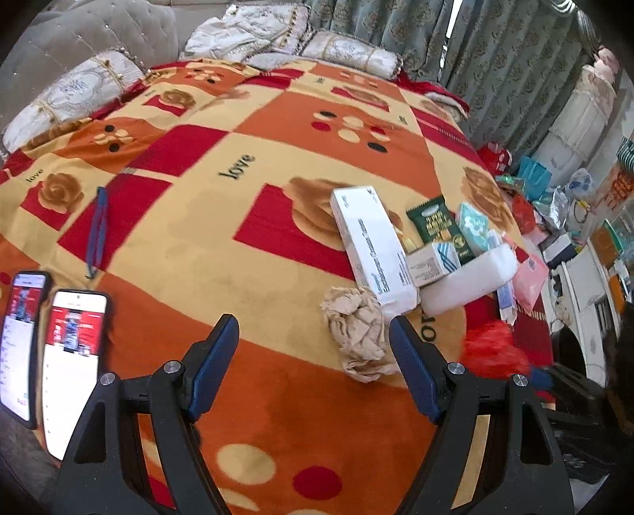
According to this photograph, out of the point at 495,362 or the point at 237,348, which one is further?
the point at 237,348

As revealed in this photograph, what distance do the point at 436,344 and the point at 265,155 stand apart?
28.9 centimetres

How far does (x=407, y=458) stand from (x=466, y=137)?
2.337 metres

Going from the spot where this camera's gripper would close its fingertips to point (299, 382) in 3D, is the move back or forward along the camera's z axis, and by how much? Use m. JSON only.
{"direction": "forward", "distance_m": 0.024}

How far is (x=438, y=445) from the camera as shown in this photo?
0.043 metres

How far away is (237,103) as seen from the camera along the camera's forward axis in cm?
37.7

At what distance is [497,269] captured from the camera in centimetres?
13.6

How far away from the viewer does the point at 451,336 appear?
0.646ft

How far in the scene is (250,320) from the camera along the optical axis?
0.174 meters

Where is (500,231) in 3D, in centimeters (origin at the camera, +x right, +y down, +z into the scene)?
(32.2, -4.8, 33.0)

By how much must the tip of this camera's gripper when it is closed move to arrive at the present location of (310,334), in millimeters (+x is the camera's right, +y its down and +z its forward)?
(-2, 21, 47)

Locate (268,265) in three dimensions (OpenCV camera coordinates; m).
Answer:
(-0.038, 0.005, 0.204)

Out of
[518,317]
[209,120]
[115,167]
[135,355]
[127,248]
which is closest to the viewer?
[135,355]

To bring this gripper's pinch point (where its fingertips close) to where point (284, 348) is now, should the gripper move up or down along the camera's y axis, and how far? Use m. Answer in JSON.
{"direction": "down", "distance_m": 0.030}

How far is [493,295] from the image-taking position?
0.239m

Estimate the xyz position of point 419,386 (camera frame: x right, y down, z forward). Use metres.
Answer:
(0.039, 0.047, 0.075)

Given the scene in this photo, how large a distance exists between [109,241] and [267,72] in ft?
2.025

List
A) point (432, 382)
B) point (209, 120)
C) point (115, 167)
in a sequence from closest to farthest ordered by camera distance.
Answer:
point (432, 382) → point (209, 120) → point (115, 167)

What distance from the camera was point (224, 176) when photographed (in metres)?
0.254

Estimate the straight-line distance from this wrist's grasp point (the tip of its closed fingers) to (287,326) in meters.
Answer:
0.053

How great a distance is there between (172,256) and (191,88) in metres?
0.763

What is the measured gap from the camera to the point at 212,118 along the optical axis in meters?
0.329

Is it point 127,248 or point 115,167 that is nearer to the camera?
point 127,248

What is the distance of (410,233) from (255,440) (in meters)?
0.250

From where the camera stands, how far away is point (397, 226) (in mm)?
261

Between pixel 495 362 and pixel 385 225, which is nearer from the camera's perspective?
pixel 495 362

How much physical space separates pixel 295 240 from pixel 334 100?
0.424m
